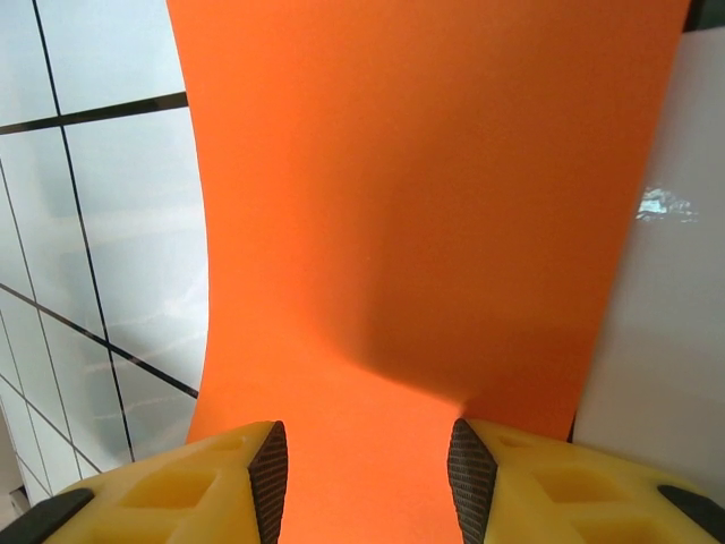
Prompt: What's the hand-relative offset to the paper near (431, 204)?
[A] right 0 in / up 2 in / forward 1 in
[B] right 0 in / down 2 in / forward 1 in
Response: [A] right 0 in / up 2 in / forward 1 in

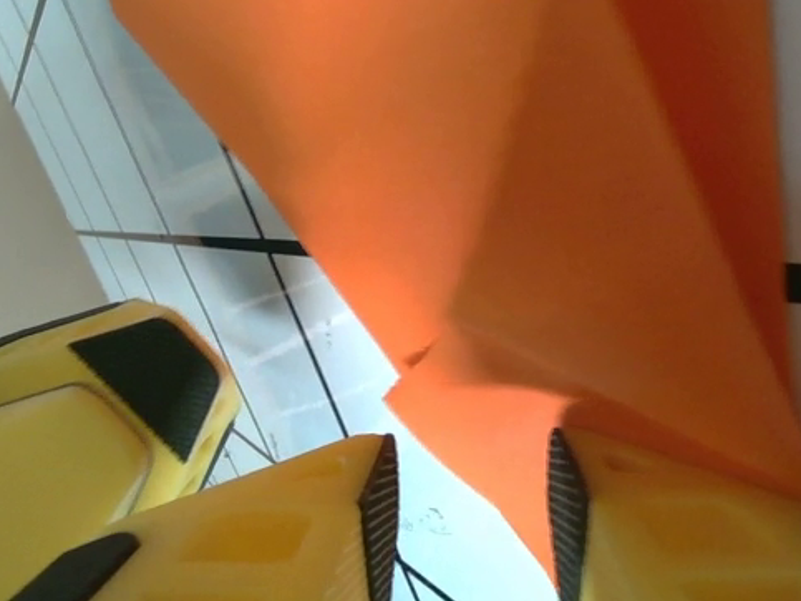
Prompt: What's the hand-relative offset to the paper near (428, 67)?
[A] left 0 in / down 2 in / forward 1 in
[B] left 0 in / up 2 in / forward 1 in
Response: [B] left 0 in / up 2 in / forward 1 in

